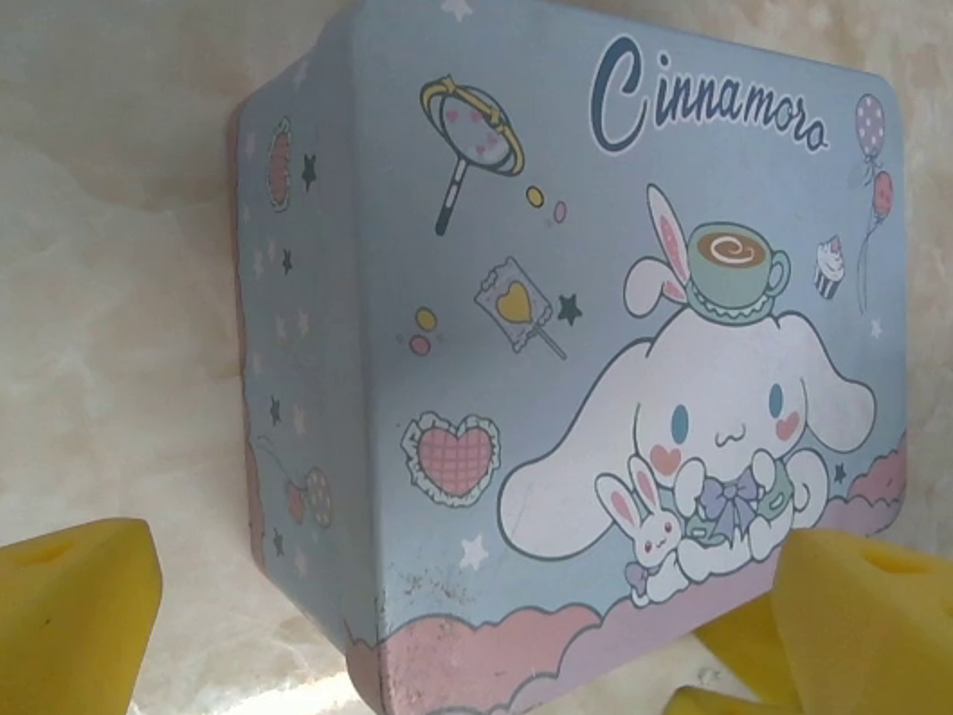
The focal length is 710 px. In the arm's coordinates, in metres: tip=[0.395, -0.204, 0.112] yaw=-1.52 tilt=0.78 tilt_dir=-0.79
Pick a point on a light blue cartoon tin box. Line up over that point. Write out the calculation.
Light blue cartoon tin box: at (571, 260)
Going straight down, the gripper lands at: (382, 521)
Error right in the picture ≈ 0.037 m
Error up in the picture ≈ 0.043 m
Picture right, in the arm's axes = (cos(yaw), sin(yaw)) = (cos(-1.52), sin(-1.52)) = (0.051, -0.999)
Picture up, in the arm's axes = (-sin(yaw), cos(yaw)) = (0.999, 0.051)
Move = error right · picture right + error up · picture up = 0.037 · (0.051, -0.999) + 0.043 · (0.999, 0.051) = (0.045, -0.035) m
Target = tip + move = (0.395, -0.204) + (0.045, -0.035) = (0.440, -0.239) m
Length of the move = √(0.045² + (-0.035)²) = 0.057 m
Lined up before moving (within 0.02 m)? 0.057 ≥ 0.02, so no
